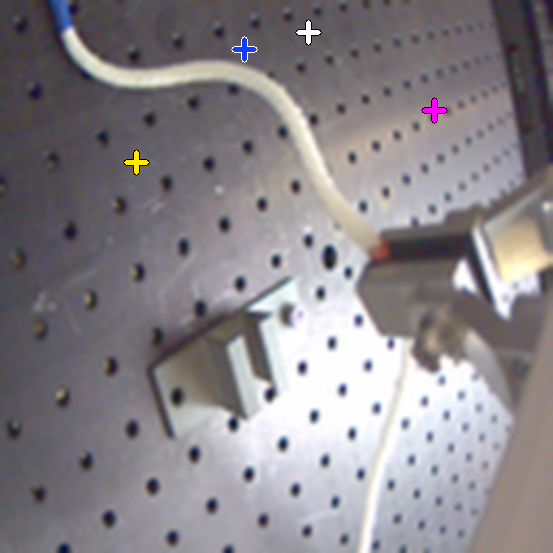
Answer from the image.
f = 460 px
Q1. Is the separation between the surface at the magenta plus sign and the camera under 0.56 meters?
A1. yes

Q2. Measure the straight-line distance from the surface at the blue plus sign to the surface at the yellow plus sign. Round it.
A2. 0.07 meters

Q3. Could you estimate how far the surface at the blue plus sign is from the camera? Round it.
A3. 0.22 meters

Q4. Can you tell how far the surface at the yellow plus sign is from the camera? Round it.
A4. 0.19 meters

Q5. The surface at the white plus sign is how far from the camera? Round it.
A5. 0.25 meters

